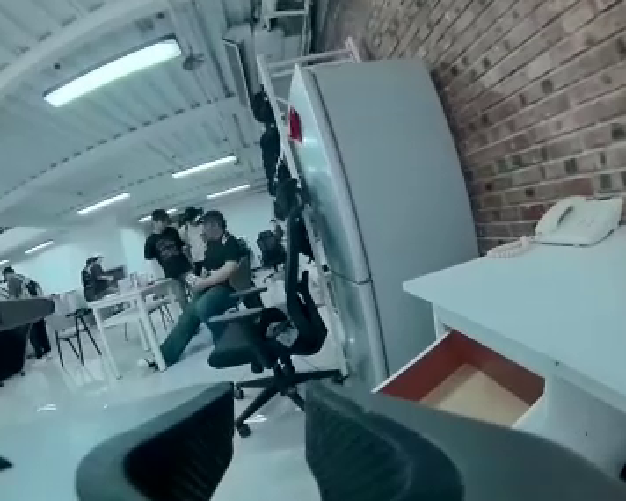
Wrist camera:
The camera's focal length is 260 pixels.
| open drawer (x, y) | (482,382) |
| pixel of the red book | Not in view. |
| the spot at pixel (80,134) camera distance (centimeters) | 230.8 |
